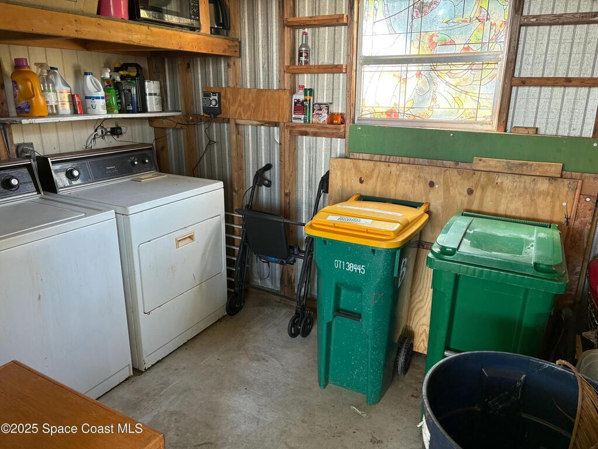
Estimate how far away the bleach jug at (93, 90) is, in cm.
282.9
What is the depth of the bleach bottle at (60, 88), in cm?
269.5
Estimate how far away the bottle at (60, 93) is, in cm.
269.5
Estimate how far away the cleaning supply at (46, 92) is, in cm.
256.1
